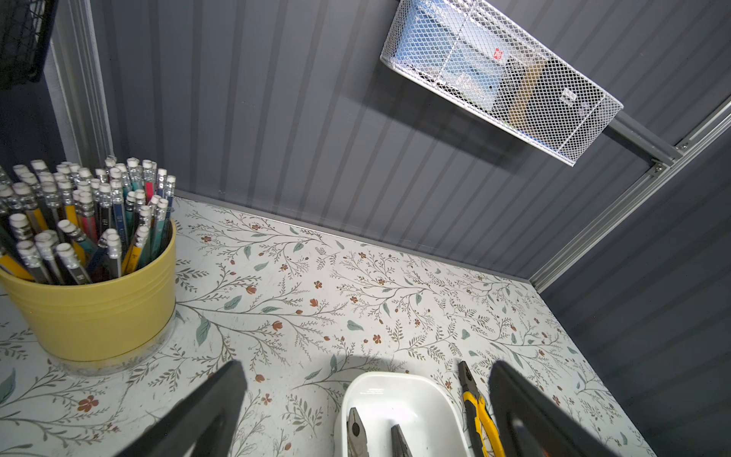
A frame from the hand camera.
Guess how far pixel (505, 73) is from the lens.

approx. 40.7 centimetres

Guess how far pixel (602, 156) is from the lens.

approx. 62.6 centimetres

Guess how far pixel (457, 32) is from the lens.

approx. 37.6 centimetres

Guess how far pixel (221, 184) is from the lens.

approx. 55.4 centimetres

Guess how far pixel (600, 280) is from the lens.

approx. 72.6 centimetres

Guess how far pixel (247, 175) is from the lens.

approx. 54.8 centimetres

